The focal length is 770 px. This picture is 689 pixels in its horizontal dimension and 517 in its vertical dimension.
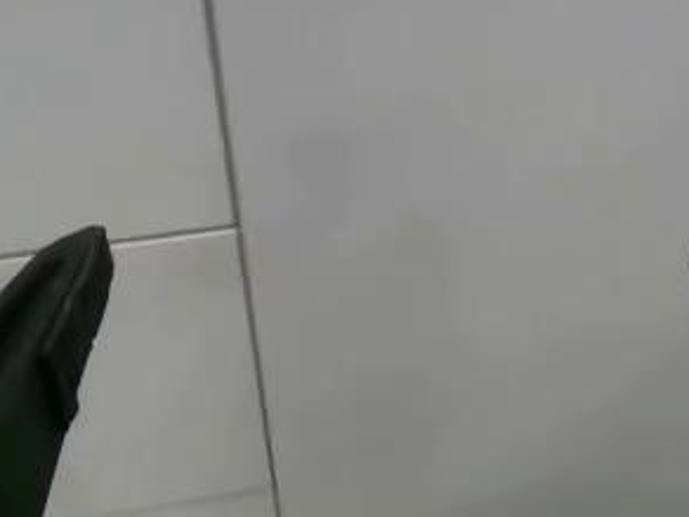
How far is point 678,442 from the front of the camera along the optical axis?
603 mm

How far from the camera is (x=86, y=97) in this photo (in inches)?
14.16

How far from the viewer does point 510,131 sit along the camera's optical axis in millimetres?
410

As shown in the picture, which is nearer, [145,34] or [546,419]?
[145,34]

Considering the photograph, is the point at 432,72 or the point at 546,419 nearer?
the point at 432,72

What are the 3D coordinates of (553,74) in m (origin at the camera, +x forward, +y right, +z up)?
(0.396, 0.106, 0.092)

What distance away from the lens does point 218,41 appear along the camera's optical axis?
35.5cm

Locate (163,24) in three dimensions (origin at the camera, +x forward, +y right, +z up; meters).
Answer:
(0.347, -0.079, 0.102)

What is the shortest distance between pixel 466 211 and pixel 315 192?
0.087 metres

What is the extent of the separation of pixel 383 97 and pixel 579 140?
0.376 feet

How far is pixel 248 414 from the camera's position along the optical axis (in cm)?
48.9

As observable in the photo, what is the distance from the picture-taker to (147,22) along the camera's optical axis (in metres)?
0.346

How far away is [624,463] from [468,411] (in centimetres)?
16.5

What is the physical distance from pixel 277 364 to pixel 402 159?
150 millimetres

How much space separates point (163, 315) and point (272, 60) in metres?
0.157

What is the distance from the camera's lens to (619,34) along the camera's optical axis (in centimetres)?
39.1

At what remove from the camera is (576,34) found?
1.265 feet

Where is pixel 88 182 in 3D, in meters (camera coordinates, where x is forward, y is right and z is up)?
(0.383, -0.125, 0.036)

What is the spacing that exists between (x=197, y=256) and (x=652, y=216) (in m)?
0.268

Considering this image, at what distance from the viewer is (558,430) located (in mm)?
562

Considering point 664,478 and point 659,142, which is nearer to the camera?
point 659,142
